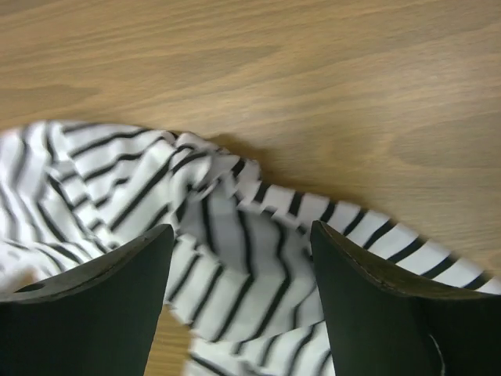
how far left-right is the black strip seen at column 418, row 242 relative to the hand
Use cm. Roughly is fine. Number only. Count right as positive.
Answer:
10
